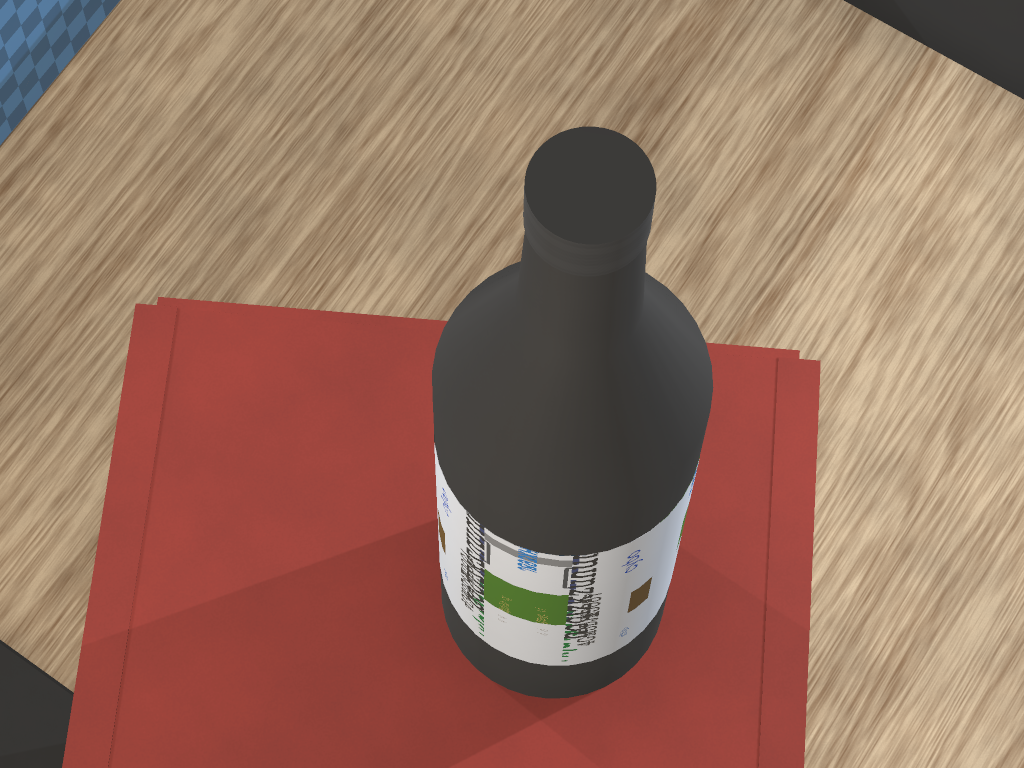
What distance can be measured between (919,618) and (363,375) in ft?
2.079

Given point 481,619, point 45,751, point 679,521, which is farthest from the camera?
point 45,751

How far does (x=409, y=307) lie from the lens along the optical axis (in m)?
1.485

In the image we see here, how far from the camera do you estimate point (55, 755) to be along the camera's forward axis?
136.5 centimetres

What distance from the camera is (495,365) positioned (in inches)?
24.75

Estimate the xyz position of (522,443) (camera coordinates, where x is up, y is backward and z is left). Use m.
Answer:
(-0.015, -0.636, -0.003)

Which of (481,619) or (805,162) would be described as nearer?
(481,619)

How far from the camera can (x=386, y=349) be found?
869mm

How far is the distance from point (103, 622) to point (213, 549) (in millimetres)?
44

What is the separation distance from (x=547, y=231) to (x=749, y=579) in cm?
31.0

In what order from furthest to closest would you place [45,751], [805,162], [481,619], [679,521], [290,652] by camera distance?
1. [805,162]
2. [45,751]
3. [290,652]
4. [481,619]
5. [679,521]

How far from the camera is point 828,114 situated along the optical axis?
1.539 m

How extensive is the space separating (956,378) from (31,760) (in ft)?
1.911

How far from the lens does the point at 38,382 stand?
1.463 metres

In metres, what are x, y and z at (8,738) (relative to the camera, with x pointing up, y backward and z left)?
(-0.197, -1.368, 0.280)

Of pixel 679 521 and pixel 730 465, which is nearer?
pixel 679 521

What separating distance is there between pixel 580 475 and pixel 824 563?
0.807m

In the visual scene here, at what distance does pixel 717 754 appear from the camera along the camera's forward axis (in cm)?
81.5

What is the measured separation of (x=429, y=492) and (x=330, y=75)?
738mm

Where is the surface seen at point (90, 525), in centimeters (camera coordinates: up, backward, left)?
(-8.2, -142.9, 24.5)

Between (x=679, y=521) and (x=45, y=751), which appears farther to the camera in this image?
(x=45, y=751)

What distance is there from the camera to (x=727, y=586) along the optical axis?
0.837 meters

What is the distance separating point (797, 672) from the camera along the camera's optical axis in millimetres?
826
